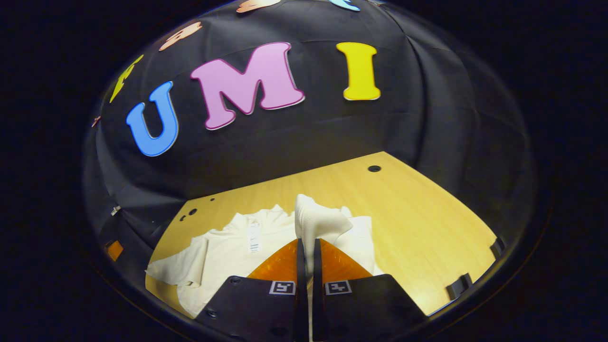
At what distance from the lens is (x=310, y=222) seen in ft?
0.48

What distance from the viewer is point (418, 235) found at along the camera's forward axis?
0.25m

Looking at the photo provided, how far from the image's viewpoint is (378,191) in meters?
0.45

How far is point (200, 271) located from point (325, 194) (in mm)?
491

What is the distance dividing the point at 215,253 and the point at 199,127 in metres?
0.49

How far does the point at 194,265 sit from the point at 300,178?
21.63 inches

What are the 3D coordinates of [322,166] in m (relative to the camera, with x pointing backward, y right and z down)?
(-0.694, 0.082, -0.047)

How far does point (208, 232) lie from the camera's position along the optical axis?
401mm

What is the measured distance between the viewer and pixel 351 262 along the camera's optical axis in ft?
0.30

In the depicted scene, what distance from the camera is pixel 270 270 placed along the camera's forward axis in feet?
0.27

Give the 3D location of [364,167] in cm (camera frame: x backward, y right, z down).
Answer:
(-60.6, 25.1, -3.6)

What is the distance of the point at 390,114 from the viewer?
577 mm

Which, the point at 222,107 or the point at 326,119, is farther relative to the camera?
the point at 326,119

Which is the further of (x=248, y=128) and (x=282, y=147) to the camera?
(x=282, y=147)

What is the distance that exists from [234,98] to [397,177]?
2.122 feet

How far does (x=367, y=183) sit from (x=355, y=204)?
0.405 ft

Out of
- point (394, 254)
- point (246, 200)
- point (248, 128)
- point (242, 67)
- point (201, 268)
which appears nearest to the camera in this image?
point (394, 254)

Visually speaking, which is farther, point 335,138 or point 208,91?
point 335,138

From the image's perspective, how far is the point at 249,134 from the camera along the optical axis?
520 millimetres

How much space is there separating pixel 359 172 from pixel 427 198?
297 mm

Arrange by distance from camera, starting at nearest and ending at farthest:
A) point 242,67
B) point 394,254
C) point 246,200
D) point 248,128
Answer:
point 394,254, point 242,67, point 248,128, point 246,200

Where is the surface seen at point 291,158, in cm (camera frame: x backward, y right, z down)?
(-63.9, -5.7, -7.8)

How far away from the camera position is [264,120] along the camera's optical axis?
0.50 m
